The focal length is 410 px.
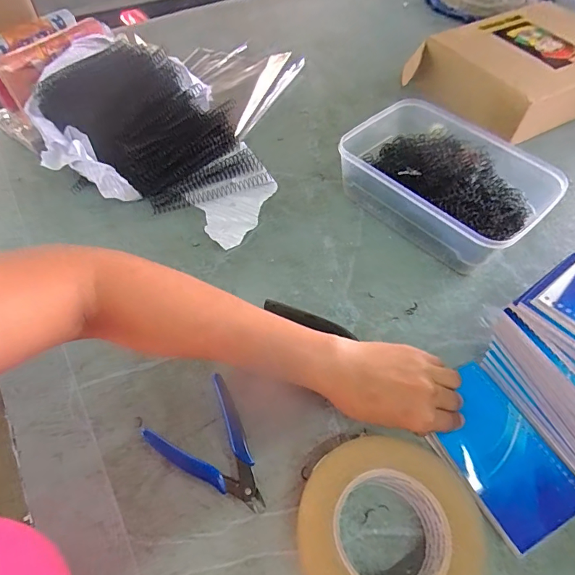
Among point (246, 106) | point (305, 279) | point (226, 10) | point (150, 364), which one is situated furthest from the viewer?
point (226, 10)

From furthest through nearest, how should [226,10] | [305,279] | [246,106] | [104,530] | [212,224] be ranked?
[226,10] → [246,106] → [212,224] → [305,279] → [104,530]

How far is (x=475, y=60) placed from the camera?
658 mm

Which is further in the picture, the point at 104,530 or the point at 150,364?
the point at 150,364

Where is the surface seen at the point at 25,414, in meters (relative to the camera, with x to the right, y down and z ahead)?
(-0.247, 0.120, 0.378)

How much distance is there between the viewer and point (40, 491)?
34.4 cm

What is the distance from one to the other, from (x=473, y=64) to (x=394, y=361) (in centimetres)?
56.3

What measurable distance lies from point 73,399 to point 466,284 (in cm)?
43.6

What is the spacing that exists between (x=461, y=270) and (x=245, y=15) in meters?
0.80

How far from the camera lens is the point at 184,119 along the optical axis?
583 mm

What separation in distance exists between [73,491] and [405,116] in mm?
590

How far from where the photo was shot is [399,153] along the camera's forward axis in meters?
0.54

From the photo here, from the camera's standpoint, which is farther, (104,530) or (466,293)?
(466,293)

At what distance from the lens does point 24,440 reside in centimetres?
36.6

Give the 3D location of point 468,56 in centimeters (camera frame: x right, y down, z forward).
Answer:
(28.4, -36.3, 66.8)

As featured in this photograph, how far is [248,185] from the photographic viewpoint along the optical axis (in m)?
0.56

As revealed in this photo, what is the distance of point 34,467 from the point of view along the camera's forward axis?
1.165 feet

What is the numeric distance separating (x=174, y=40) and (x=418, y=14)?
0.54 meters

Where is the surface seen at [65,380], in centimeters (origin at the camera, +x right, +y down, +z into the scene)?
(-21.9, 9.2, 39.8)

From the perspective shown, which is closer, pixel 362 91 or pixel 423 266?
pixel 423 266

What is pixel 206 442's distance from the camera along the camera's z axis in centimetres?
36.7

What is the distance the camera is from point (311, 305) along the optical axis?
0.45m

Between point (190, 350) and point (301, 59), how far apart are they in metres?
0.65
